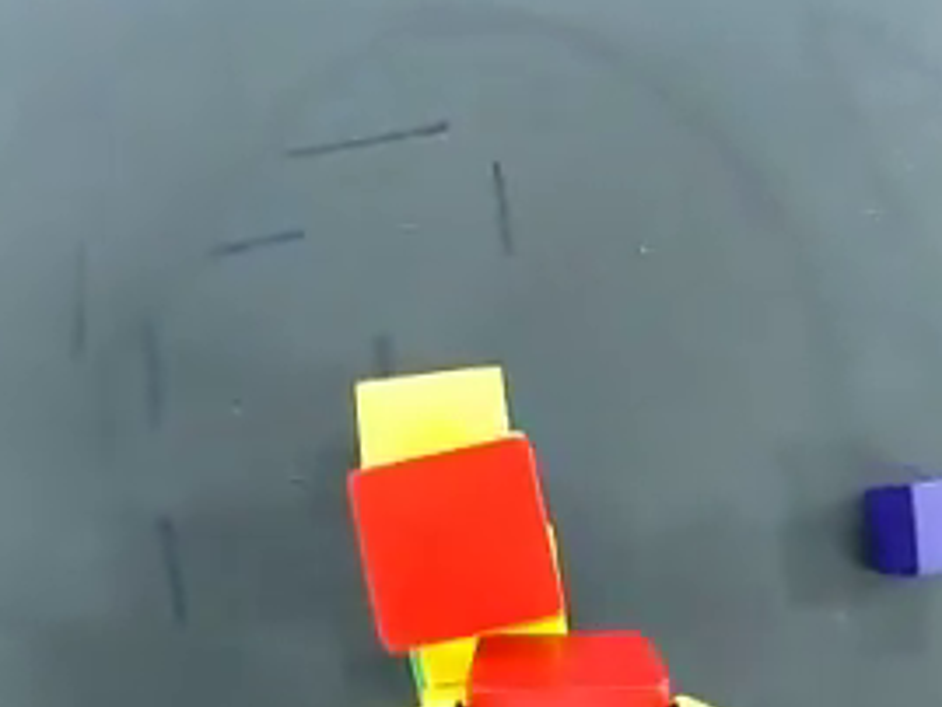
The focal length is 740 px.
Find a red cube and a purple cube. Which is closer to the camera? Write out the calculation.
Red cube: pixel (453, 544), depth ≈ 11.4 cm
Purple cube: pixel (922, 526), depth ≈ 21.5 cm
Compare the depths: 11.4 < 21.5
Closer: red cube
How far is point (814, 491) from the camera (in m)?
0.244
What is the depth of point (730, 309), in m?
0.250
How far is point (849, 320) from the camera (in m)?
0.254
